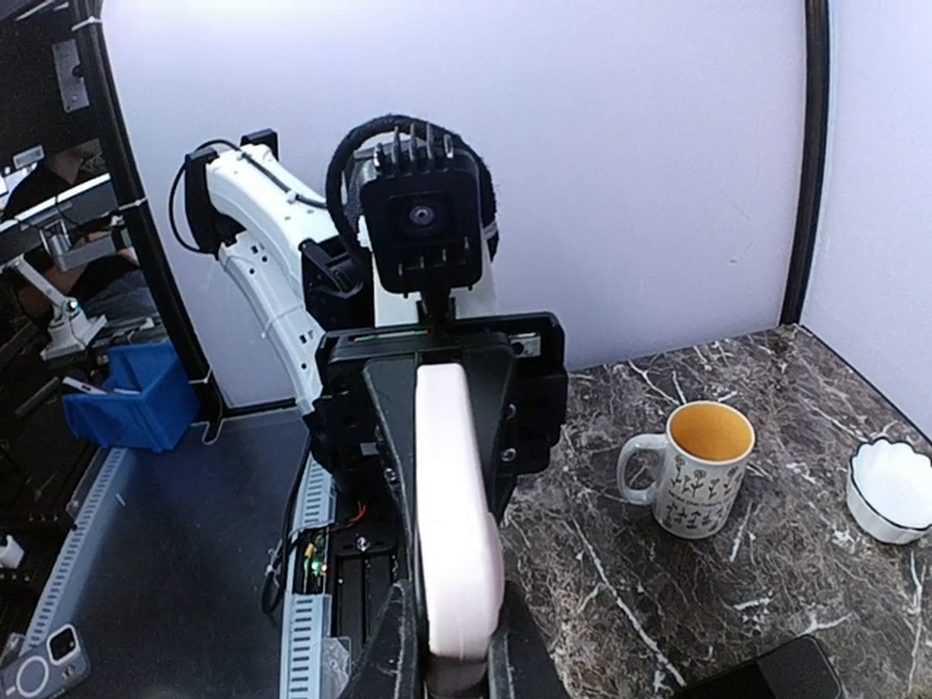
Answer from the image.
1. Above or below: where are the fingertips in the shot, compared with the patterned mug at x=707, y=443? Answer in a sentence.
In the shot, the fingertips are below the patterned mug at x=707, y=443.
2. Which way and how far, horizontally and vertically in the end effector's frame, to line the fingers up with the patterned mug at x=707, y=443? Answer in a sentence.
The alignment correction needed for the patterned mug at x=707, y=443 in the gripper's own frame is 25.7 cm to the right and 19.5 cm down.
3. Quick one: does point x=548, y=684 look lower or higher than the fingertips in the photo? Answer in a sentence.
Point x=548, y=684 is lower in the photo.
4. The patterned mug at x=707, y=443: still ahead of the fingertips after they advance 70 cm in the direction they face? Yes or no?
no
